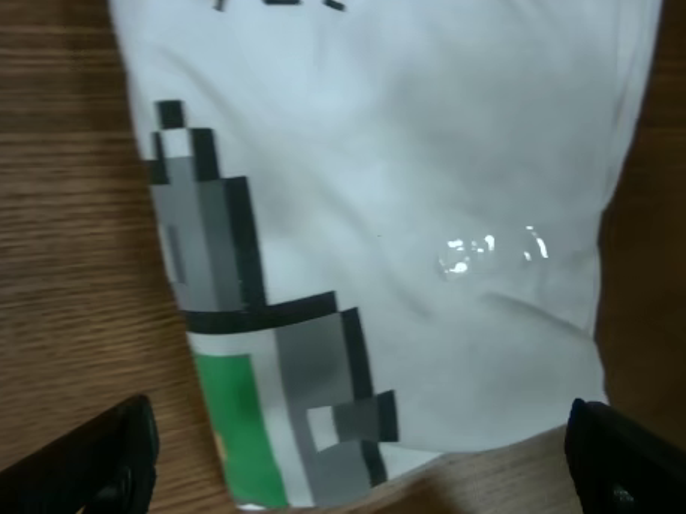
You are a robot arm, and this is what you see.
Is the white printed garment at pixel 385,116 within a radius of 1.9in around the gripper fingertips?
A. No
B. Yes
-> A.
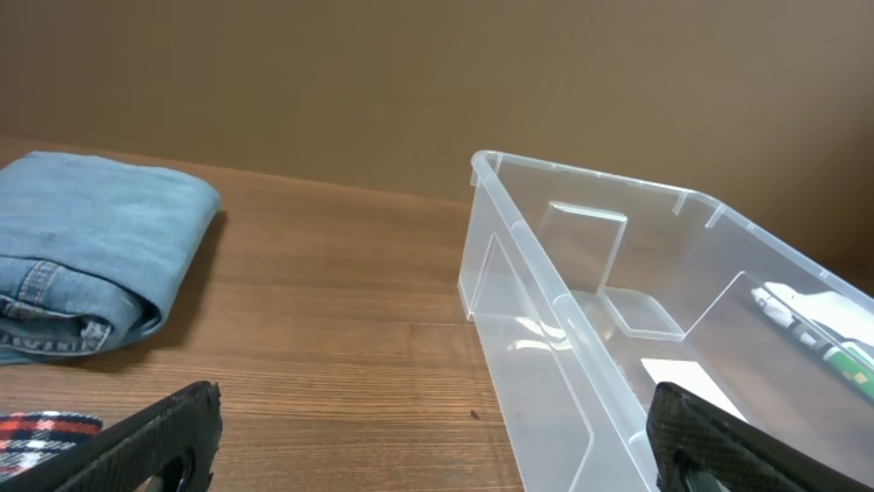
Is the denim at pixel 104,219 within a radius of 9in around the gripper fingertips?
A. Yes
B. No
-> B.
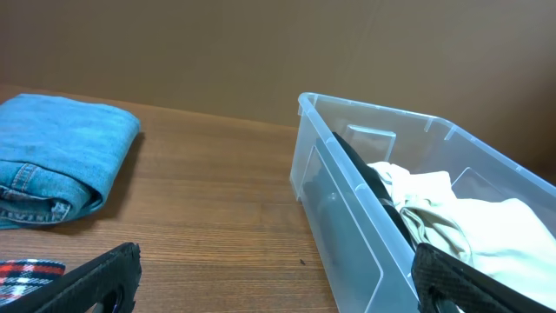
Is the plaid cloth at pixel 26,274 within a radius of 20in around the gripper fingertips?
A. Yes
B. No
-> A.
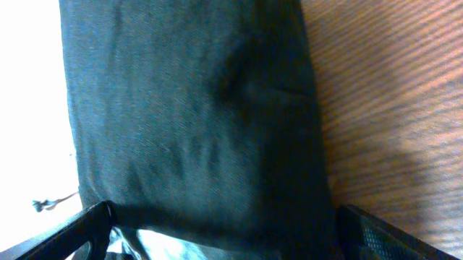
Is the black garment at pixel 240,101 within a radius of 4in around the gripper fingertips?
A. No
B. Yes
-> B.
